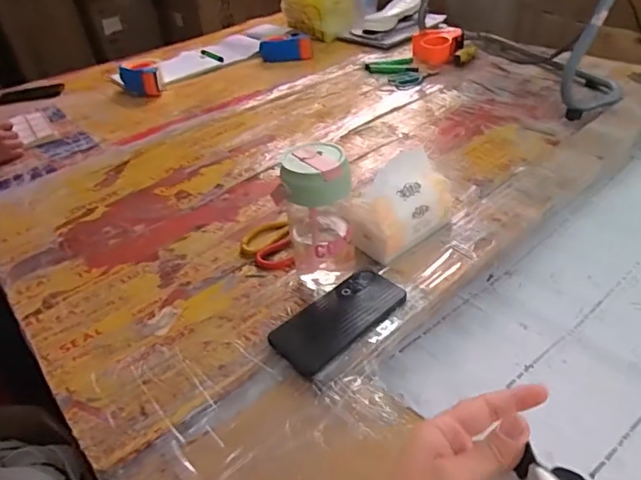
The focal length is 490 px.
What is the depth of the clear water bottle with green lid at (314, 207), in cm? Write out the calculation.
Edges: (310, 143), (316, 291)
Physical size across the line of sight ≈ 19.0 cm
Size in the image = √((316 − 310)² + (291 − 143)²) = 148 px
Distance from the camera = focal length × physical size / size in the image = 490 × 19.0 / 148 = 62.9 cm
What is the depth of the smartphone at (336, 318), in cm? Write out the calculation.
Edges: (285, 360), (387, 278)
Physical size across the line of sight ≈ 16.0 cm
Size in the image = √((387 − 285)² + (360 − 278)²) = 131 px
Distance from the camera = focal length × physical size / size in the image = 490 × 16.0 / 131 = 59.8 cm
